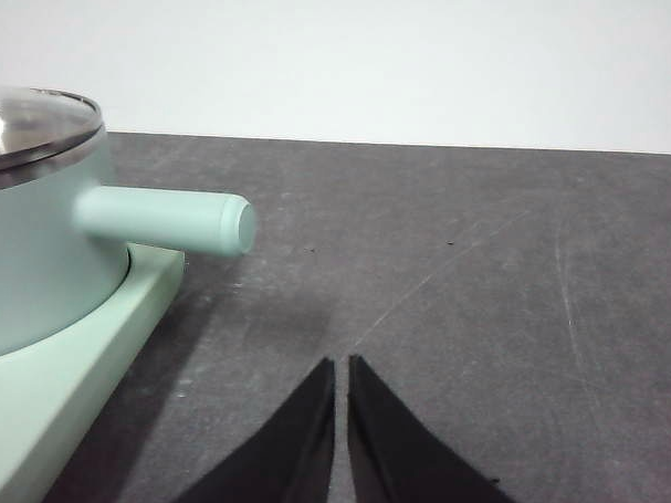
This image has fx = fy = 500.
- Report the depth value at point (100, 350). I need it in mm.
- That's 244 mm.
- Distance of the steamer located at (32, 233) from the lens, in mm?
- 229 mm, roughly.
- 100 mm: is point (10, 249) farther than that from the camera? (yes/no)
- Yes
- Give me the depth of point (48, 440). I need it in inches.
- Close to 8.1 in.
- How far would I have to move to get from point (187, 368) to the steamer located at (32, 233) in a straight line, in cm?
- It comes to 12.5 cm.
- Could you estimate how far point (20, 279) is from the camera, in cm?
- Looks like 23.2 cm.
